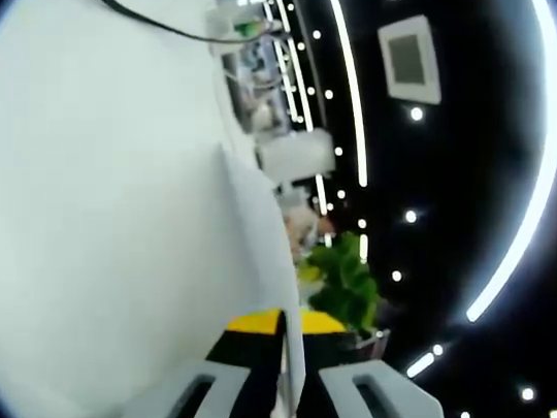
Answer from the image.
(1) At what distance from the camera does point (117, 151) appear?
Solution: 2.7 inches
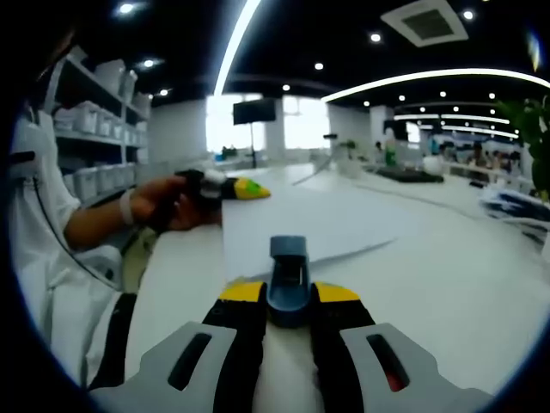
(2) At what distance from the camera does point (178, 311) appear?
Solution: 3.9 inches
